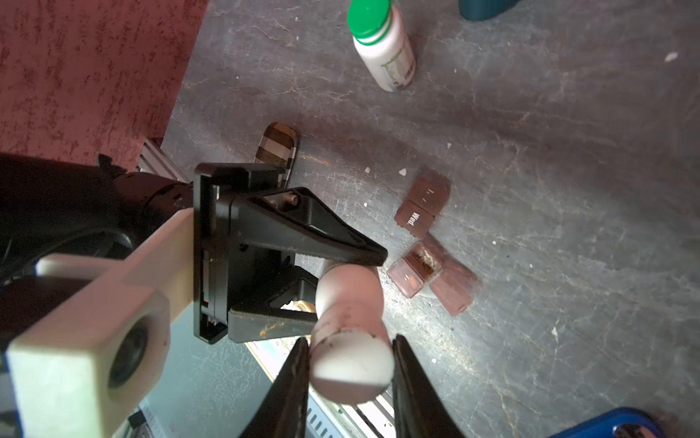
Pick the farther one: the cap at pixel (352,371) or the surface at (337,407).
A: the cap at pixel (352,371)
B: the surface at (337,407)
B
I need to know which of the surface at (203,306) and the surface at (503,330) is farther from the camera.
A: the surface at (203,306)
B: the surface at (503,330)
B
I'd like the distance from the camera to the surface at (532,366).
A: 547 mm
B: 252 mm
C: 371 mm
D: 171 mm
B
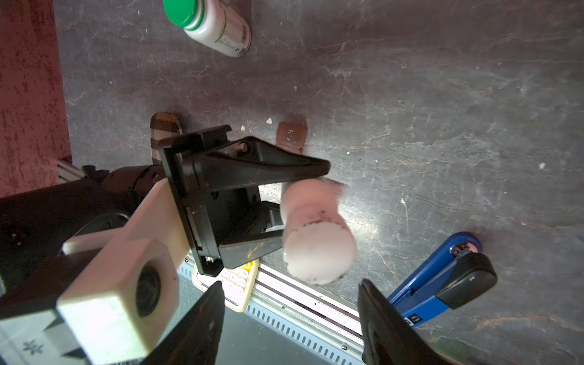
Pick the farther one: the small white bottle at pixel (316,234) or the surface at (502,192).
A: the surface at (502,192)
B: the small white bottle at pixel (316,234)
A
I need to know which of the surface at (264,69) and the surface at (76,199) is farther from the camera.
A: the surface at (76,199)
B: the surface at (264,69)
B
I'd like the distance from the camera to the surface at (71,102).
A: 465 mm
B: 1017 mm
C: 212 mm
A
